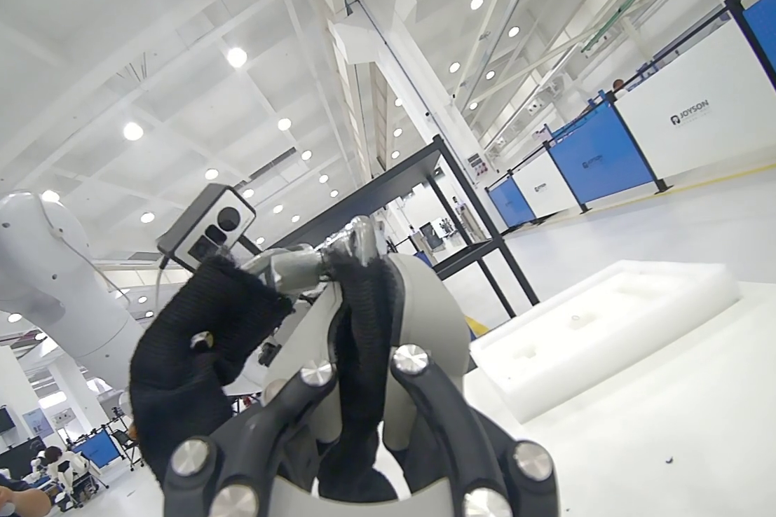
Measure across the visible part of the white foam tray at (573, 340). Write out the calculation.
Physical size ≈ 30.0 cm
Edges: (494, 385), (711, 264)
Size in the image = √((711 − 494)² + (385 − 264)²) = 248 px
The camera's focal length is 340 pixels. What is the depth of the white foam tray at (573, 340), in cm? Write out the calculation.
Depth = focal length × physical size ÷ size in the image = 340 × 30.0 ÷ 248 = 41.1 cm
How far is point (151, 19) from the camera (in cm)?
305.8
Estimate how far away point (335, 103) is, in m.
5.838
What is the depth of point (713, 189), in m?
2.377
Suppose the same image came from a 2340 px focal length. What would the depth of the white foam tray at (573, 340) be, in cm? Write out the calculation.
Depth = focal length × physical size ÷ size in the image = 2340 × 30.0 ÷ 248 = 283.1 cm
